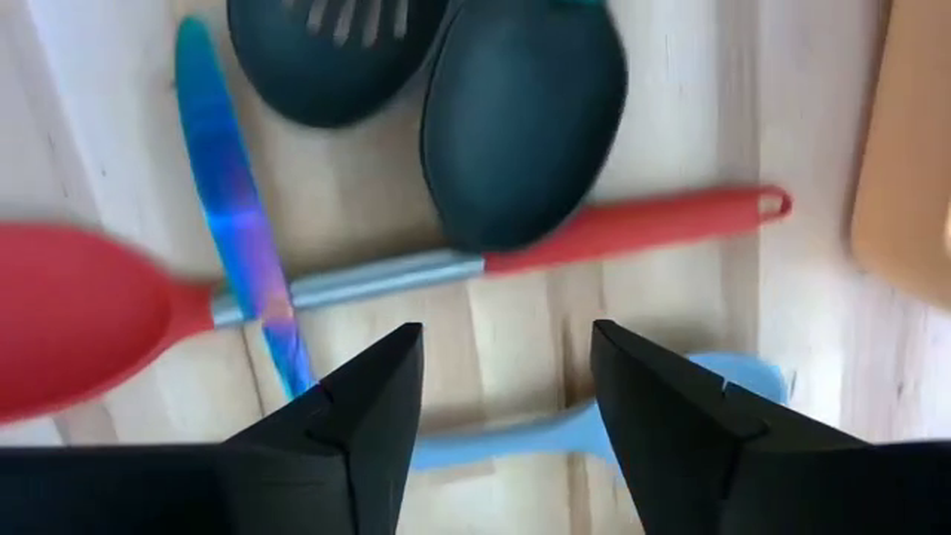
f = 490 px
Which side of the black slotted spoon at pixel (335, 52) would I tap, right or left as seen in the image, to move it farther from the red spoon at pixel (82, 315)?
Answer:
left
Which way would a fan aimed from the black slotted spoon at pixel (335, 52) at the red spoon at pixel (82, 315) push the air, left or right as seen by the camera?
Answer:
left
